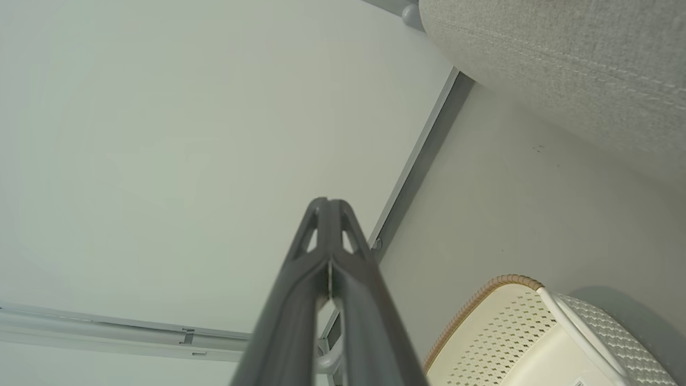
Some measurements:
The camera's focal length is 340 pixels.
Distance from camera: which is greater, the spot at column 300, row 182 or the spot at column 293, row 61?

the spot at column 300, row 182

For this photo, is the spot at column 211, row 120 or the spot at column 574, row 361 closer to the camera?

the spot at column 574, row 361

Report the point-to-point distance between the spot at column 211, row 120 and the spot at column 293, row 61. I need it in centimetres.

21.3 cm

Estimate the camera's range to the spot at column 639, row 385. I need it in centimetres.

30.2 cm

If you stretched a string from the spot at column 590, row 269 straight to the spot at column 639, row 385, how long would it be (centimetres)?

22.0 cm

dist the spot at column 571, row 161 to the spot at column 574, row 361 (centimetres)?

28.7 cm

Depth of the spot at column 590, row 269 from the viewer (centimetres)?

49.4 cm

